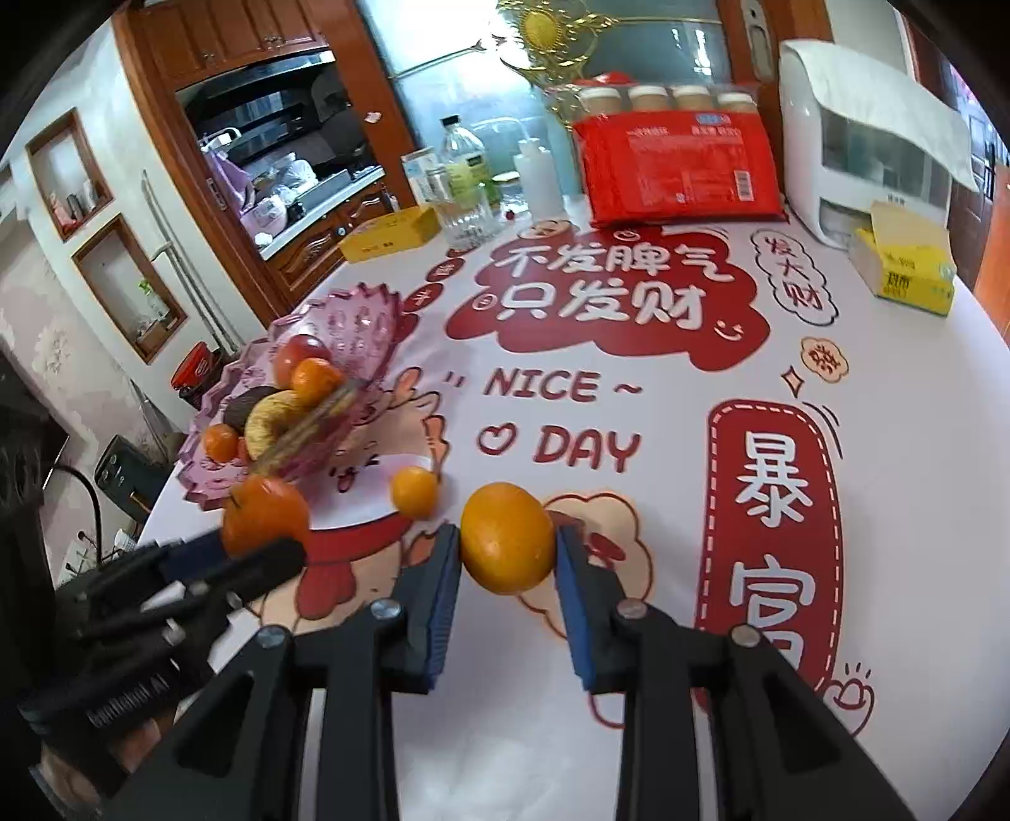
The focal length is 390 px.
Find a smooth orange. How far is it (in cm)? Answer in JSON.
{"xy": [506, 537], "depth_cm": 10.7}
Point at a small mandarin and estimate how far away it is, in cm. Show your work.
Location: (414, 493)
Edge pixels: (414, 467), (414, 520)
Size in the image = 520 − 467 = 53 px
True size ≈ 3.5 cm
Distance = focal length × true size ÷ size in the image = 390 × 3.5 ÷ 53 = 25.8 cm
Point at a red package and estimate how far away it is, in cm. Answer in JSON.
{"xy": [682, 170], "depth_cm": 36.8}
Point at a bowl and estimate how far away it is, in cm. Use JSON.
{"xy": [366, 315], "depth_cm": 36.8}
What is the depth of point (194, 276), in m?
1.031
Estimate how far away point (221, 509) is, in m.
0.322
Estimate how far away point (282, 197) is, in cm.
115.5
